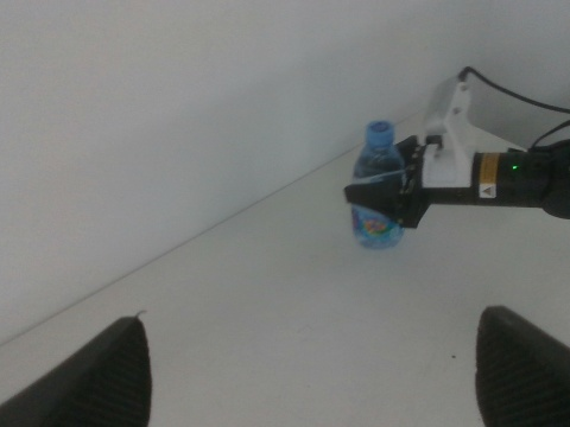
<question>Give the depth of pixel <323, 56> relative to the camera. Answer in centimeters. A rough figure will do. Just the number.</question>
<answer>73</answer>
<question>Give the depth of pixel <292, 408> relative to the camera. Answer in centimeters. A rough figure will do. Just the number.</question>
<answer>54</answer>
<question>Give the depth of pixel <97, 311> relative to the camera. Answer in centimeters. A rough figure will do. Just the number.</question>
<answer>66</answer>
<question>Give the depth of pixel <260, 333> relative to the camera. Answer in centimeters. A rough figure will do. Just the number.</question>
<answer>61</answer>
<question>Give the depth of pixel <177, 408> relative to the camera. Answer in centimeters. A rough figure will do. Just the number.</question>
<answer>55</answer>
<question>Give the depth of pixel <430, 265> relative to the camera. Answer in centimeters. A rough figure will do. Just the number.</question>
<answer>66</answer>
